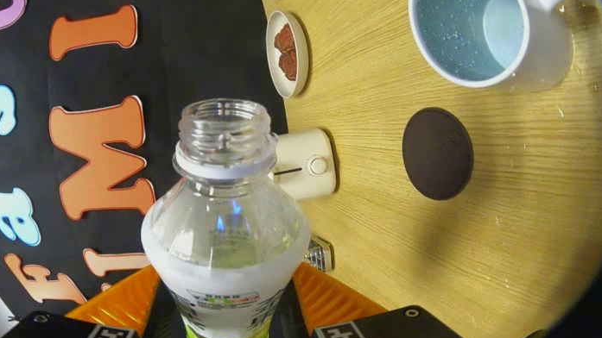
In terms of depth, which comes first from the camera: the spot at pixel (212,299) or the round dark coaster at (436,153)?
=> The spot at pixel (212,299).
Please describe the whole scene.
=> A gripper with orange fingers is at a clear plastic bottle with no cap, above a light wood-look table. On the table are a white mug with a blue inside, a round dark coaster, a small white dish holding something reddish-brown, and a small cream-coloured object. Beyond the table is a black surface with orange and pale blue cut-out letters, and the view is turned on its side.
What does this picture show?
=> It shows a sideways view of an open plastic bottle between a gripper's orange fingers, with a mug, a coaster and a small dish on a wooden-looking table behind it.
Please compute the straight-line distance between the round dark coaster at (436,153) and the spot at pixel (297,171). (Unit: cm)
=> 21.1 cm.
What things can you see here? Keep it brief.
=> Plastic bottle, mug, dark coaster, small white dish, cream-coloured object, cut-out letters, orange gripper fingers.
